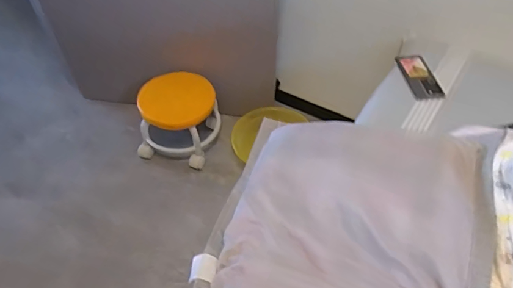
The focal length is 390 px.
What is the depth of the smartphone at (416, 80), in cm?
98.8
